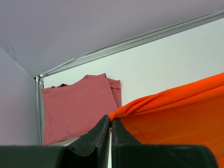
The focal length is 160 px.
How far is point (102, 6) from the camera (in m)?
0.562
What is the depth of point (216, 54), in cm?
63.1
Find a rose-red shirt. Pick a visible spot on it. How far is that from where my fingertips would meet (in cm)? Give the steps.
Where the fingertips would meet: pixel (111, 118), depth ≈ 14.9 cm
Rose-red shirt: pixel (76, 105), depth ≈ 56.3 cm
Forward = object depth − fingertip depth = 56.3 − 14.9 = 41.4 cm
Right of the fingertips ≈ -13.9 cm
Down from the fingertips ≈ 0.4 cm
Total distance = √(forward² + right² + down²) = √(41.4² + (-13.9)² + 0.4²) = 43.7 cm
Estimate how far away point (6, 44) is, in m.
0.574
